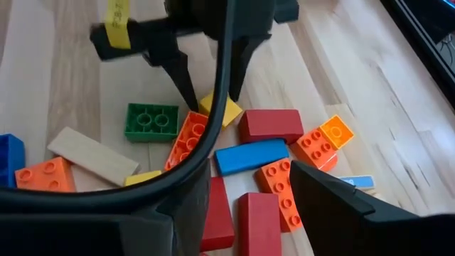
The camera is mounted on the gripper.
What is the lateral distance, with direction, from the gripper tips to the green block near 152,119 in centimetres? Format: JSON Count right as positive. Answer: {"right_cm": -8.8}
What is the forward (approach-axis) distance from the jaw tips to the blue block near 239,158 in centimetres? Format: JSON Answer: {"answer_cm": 10.7}
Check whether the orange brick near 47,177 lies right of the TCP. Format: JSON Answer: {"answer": false}
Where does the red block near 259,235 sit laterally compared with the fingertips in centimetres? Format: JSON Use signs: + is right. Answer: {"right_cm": 1.3}
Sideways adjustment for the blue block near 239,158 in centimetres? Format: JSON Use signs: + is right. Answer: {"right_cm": -0.3}
